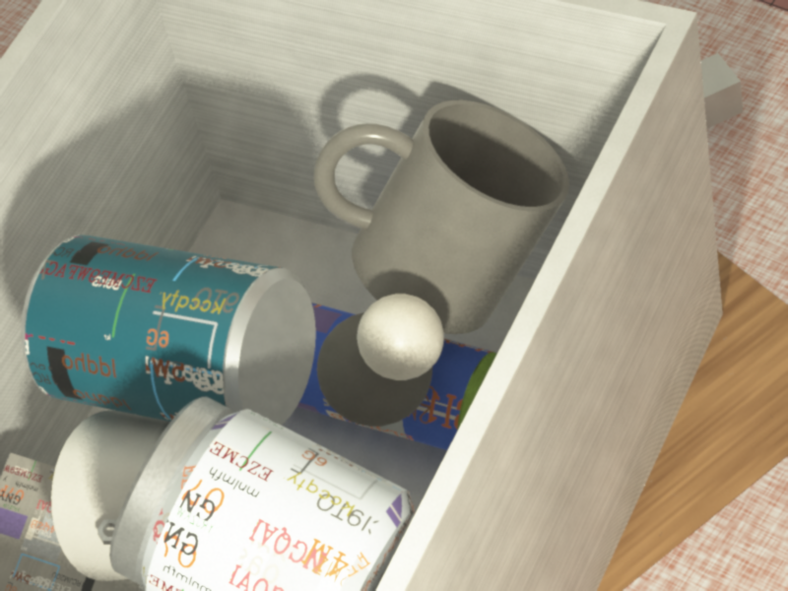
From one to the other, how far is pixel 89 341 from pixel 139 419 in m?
0.053

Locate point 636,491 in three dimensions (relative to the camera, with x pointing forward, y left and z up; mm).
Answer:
(1183, -118, -95)

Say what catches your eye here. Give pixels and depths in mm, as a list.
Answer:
- mug (445,217): 1128 mm
- ball (400,337): 1104 mm

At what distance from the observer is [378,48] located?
1183mm

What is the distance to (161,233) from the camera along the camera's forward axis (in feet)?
4.254

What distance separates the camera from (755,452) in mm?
1195

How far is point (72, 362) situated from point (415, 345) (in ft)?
0.522

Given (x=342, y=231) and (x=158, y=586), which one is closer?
(x=158, y=586)

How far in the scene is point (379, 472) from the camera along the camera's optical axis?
1220mm

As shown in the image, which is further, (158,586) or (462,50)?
(462,50)

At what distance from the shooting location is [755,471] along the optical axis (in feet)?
3.900

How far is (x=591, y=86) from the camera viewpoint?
1.136 metres

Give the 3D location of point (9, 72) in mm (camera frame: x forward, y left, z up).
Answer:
(1126, 178, 103)

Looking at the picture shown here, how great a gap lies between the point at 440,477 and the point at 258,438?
7.3 cm

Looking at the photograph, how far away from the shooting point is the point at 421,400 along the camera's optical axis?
116.0 cm

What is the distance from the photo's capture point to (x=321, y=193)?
45.72 inches

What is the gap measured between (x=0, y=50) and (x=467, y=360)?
1.383ft

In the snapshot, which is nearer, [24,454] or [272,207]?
[24,454]
